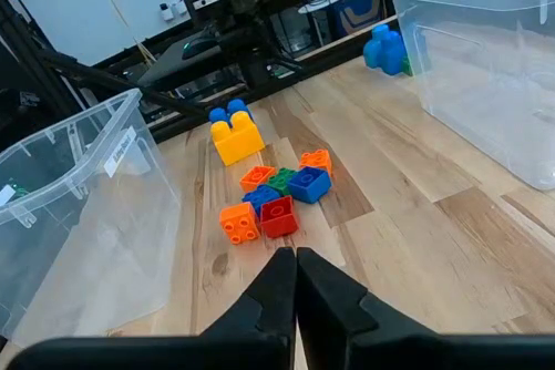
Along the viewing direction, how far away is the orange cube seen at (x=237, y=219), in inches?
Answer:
13.7 inches
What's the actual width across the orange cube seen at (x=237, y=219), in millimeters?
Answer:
34 millimeters
